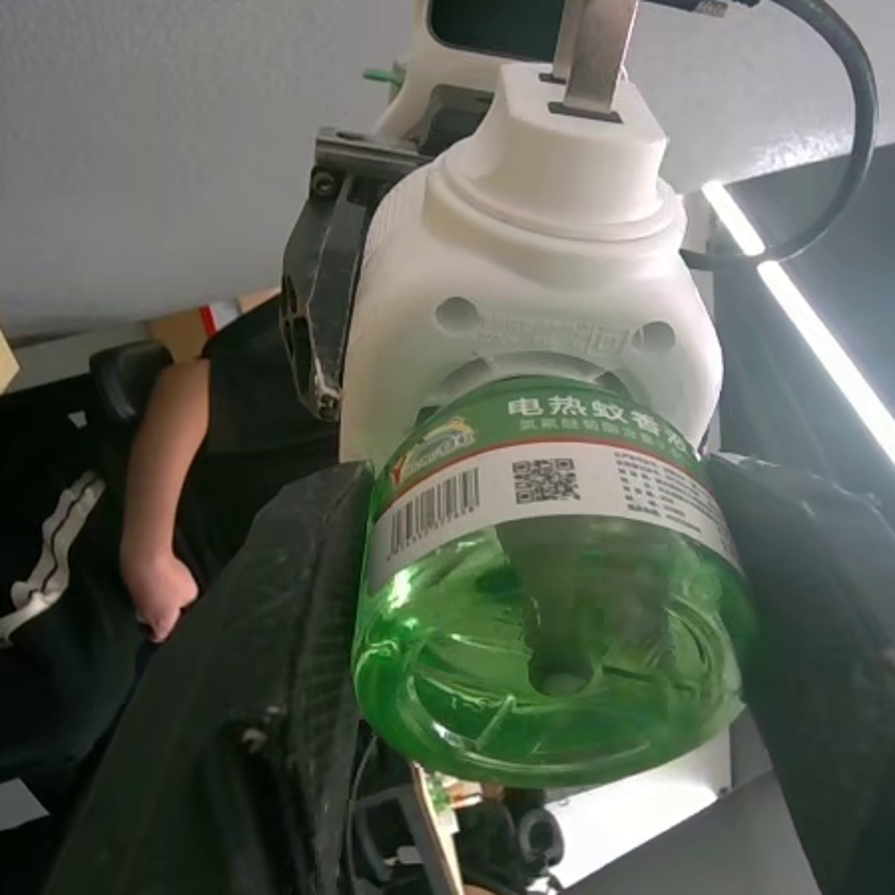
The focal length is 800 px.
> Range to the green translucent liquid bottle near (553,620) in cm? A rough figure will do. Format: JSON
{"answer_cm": 7}
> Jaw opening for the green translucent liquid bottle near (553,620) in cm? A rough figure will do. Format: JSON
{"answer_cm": 4}
